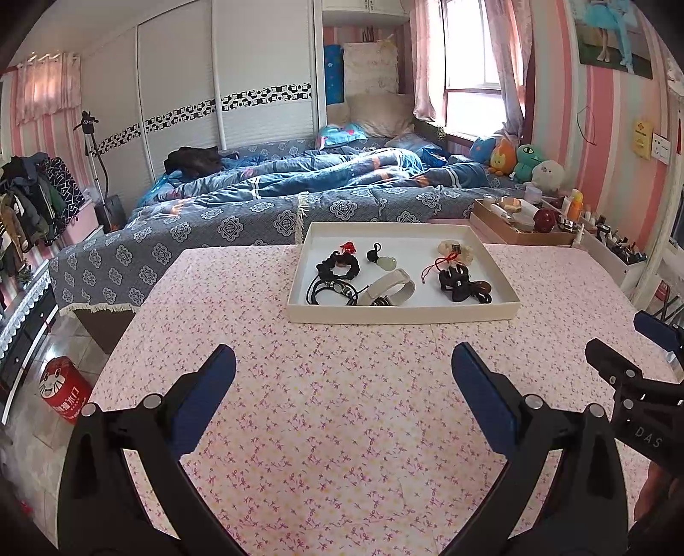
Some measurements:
I want to know how far the jade pendant at (385,262) is from the camera. Use mm.
Answer: Approx. 443 mm.
I want to know how far the blue quilt at (273,188) is from the camera. Use mm.
Answer: Approx. 1304 mm.
I want to know how far the surface at (158,380) is from the camera. Use mm.
Answer: Approx. 259 mm.
I want to know how far the pink floral tablecloth at (324,410) is from the camera. Use mm.
Answer: Approx. 246 mm.
I want to know how far the black hair clip at (460,280) is from the camera. Use mm.
Answer: Approx. 369 mm.
I want to know how far the shallow white tray at (404,315) is from the camera. Use mm.
Answer: Approx. 328 mm.
Which has the larger distance to the camera, the surface at (378,271) or the surface at (398,377)?
Answer: The surface at (378,271).
